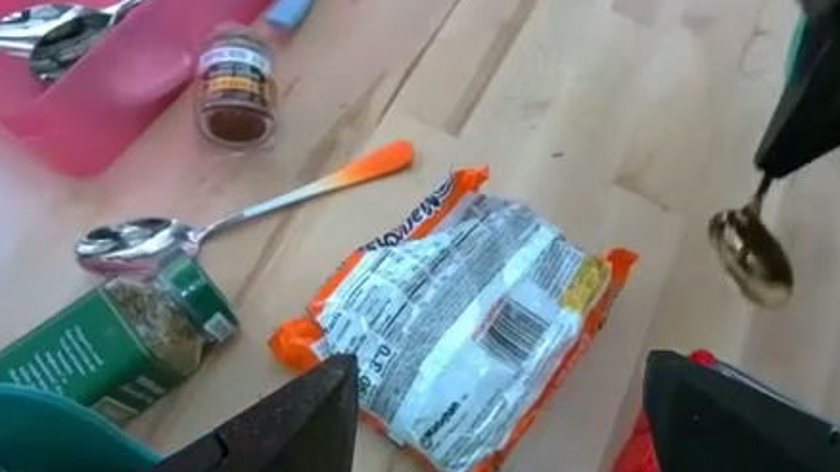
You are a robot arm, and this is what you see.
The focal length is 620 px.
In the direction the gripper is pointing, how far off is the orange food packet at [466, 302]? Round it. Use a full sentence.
Looking down the gripper's axis, the fingertips are behind the orange food packet at [466, 302] by 15 centimetres.

